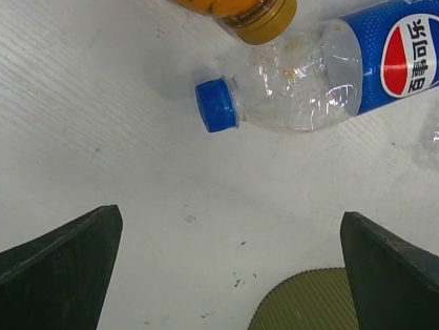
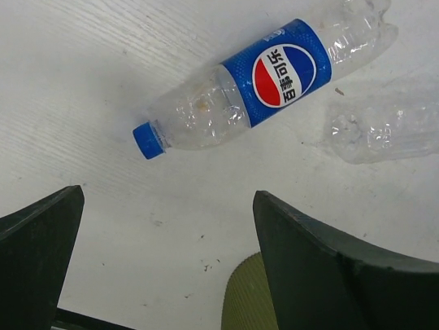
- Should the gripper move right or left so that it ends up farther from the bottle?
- Left
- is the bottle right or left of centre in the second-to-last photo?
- Right
